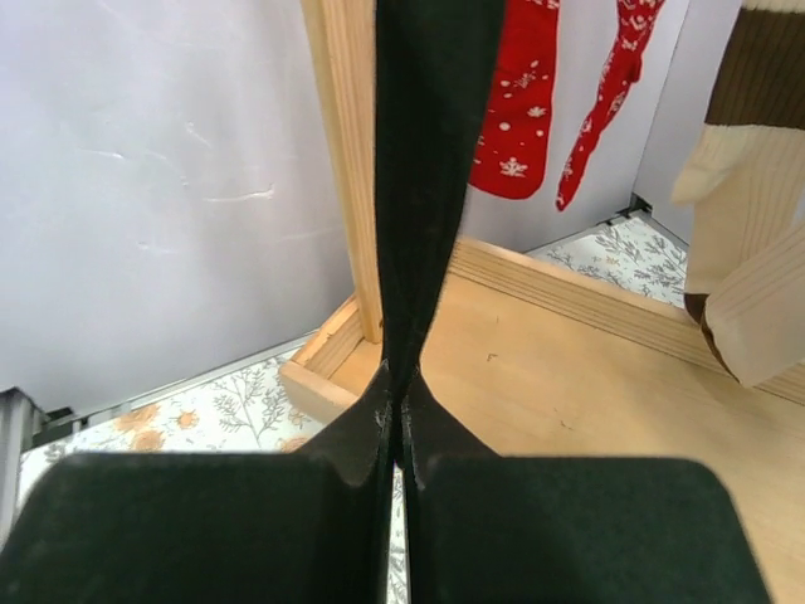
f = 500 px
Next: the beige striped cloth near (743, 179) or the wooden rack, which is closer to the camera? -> Of the beige striped cloth near (743, 179) and the wooden rack, nearest the camera position is the beige striped cloth.
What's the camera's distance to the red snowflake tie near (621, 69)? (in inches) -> In camera coordinates, the red snowflake tie near (621, 69) has a depth of 12.9 inches.
